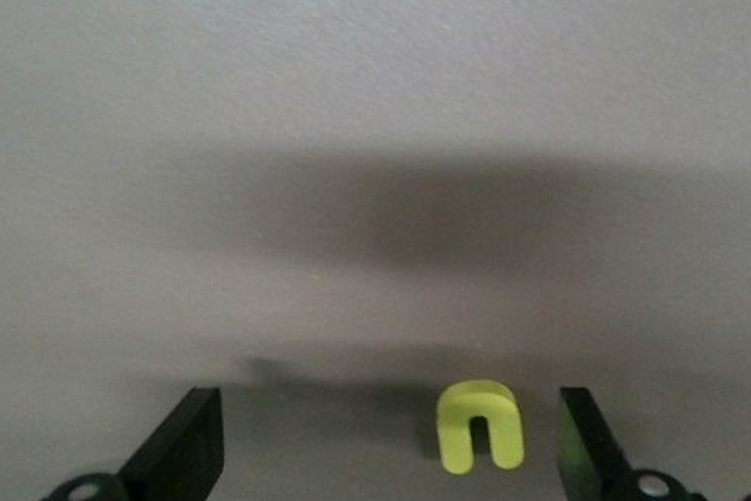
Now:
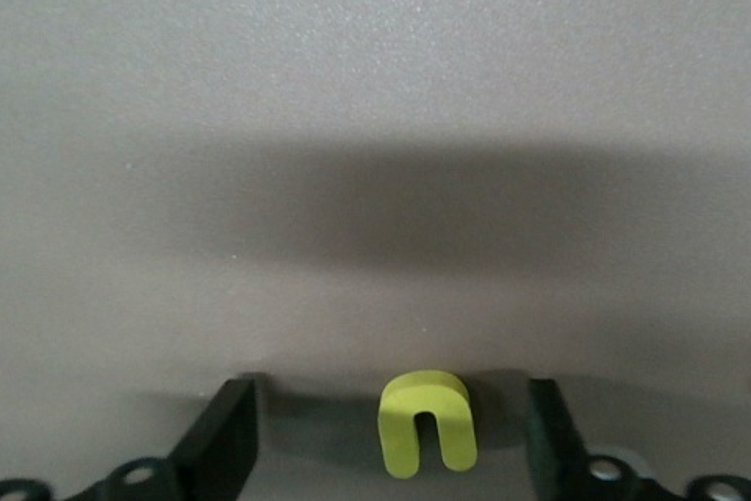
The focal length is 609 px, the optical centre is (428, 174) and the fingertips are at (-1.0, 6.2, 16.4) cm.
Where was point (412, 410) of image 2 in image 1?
[467, 414]
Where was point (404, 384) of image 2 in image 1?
[461, 391]
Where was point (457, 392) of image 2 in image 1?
[509, 400]
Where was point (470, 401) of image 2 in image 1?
[518, 408]
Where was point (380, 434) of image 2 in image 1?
[439, 434]
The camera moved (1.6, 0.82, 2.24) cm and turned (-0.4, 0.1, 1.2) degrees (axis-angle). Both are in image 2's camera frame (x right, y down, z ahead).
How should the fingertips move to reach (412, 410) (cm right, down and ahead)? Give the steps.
Same point in image 1: (467, 414)
Lens distortion: small
Without the rotation = (467, 414) rotated by (0.4, -0.1, -1.2) degrees = (471, 408)
Disparity in x = 471 - 412 = 59 px
Pixels from centre = 471 - 428 = 43 px
Depth = (focal length × move right - pixels from centre × move ahead) / disparity = (609 × 1.6 - 43 × 2.24) / 59 = (974.4 - 96.32) / 59 = 878.08 / 59 = 14.9 cm
Right of the camera = (x - centre x) × depth / focal length = (412 - 428) × 14.9 / 609 = -0.4 cm
Down from the camera = (y - centre y) × depth / focal length = (410 - 174) × 14.9 / 609 = 5.8 cm
Offset = (right, down, depth) - fingertips = (-0.4, 5.8, 14.9) - (-1.0, 6.2, 16.4) = (0.6, -0.4, -1.5) cm
Between the fingers? yes
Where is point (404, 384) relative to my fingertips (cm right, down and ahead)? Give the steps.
Same point in image 1: (461, 391)
Lens distortion: small
Without the rotation = (461, 391) rotated by (0.4, -0.1, -1.2) degrees = (464, 385)
Disparity in x = 464 - 404 = 60 px
Pixels from centre = 464 - 428 = 36 px
Depth = (focal length × move right - pixels from centre × move ahead) / disparity = (609 × 1.6 - 36 × 2.24) / 60 = (974.4 - 80.64) / 60 = 893.76 / 60 = 14.9 cm
Right of the camera = (x - centre x) × depth / focal length = (404 - 428) × 14.9 / 609 = -0.6 cm
Down from the camera = (y - centre y) × depth / focal length = (384 - 174) × 14.9 / 609 = 5.1 cm
Offset = (right, down, depth) - fingertips = (-0.6, 5.1, 14.9) - (-1.0, 6.2, 16.4) = (0.4, -1.1, -1.5) cm
Between the fingers? maybe
